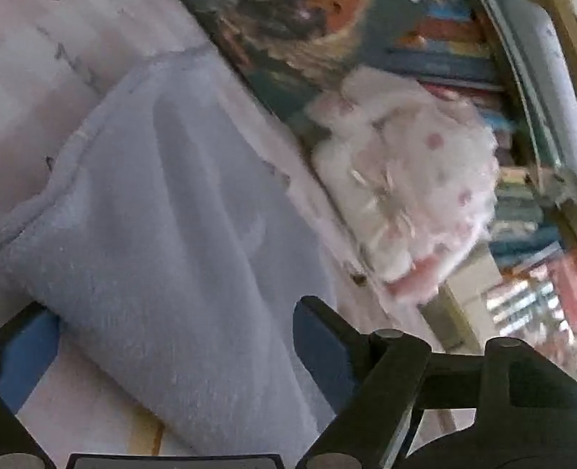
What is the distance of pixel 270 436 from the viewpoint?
184mm

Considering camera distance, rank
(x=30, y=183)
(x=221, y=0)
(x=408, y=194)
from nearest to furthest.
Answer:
(x=30, y=183) → (x=221, y=0) → (x=408, y=194)

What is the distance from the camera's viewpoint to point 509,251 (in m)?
0.75

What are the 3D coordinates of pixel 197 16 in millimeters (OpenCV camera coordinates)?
(-76, -193, 447)

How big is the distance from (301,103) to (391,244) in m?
0.17

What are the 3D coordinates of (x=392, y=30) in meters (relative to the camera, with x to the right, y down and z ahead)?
(0.101, -0.181, 0.463)

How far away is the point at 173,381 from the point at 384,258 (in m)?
0.40

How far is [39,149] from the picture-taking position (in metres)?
0.19

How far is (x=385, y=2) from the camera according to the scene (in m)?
0.46

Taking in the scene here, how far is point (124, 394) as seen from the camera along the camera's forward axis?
0.577ft

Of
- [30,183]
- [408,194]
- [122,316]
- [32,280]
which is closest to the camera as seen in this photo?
[32,280]

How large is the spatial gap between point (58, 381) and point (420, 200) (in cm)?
42.3

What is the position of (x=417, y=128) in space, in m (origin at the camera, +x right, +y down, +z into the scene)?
(0.128, -0.099, 0.509)

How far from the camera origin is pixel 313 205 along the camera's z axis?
47.9 centimetres

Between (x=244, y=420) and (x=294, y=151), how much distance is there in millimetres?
360

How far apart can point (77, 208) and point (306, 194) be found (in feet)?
1.14

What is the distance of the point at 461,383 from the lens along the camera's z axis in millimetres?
95

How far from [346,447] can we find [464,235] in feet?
1.67

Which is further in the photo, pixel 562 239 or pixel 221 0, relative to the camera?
pixel 562 239

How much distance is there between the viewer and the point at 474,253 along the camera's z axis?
0.72m

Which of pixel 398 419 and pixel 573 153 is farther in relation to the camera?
pixel 573 153

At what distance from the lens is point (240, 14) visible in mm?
449

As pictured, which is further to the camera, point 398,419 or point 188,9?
point 188,9
